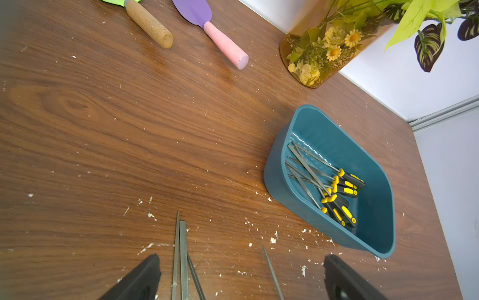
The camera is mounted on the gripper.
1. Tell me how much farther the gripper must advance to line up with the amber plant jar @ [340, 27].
12.2 inches
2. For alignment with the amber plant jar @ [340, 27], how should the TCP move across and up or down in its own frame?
right: 7.1 inches; up: 6.1 inches
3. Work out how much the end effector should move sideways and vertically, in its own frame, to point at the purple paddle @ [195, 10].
left: 3.2 inches; up: 7.2 inches
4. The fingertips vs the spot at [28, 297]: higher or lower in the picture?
higher
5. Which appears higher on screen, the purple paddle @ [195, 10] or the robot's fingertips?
the purple paddle @ [195, 10]
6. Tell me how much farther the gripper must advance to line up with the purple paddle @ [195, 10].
13.2 inches
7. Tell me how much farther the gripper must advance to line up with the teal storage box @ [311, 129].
10.1 inches
